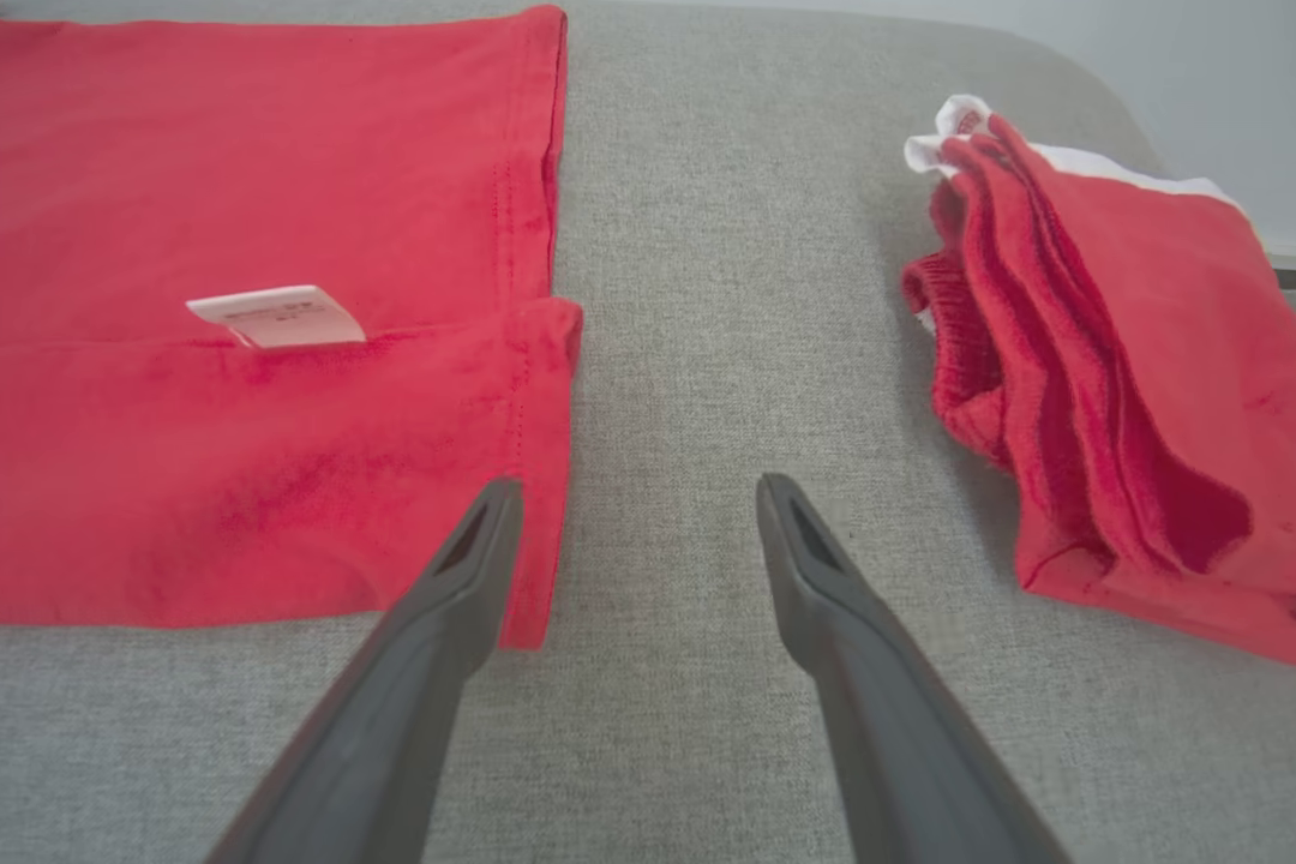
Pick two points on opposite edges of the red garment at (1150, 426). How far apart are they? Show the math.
Physical size: about 15.9 cm
Edges: (995, 115), (1264, 654)
Size in pixels = sqrt((1264 - 995)^2 + (654 - 115)^2) = 602 px
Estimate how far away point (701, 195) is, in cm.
20.7
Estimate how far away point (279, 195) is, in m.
0.188
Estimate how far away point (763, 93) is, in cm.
24.2
